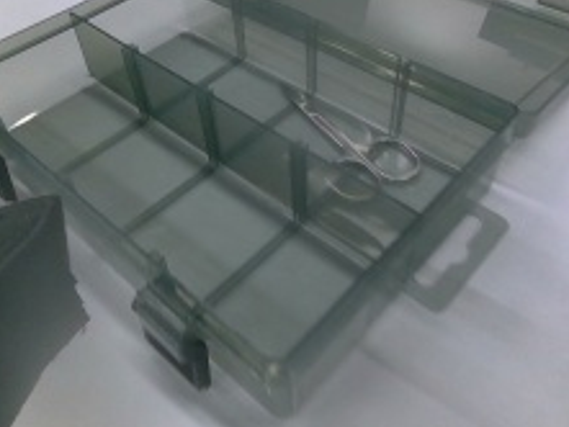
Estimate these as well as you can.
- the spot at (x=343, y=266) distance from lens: 20cm.
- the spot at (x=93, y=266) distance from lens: 21cm.
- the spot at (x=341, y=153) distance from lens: 24cm.
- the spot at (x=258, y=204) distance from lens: 22cm.
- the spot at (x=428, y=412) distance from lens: 17cm.
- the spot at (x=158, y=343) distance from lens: 18cm.
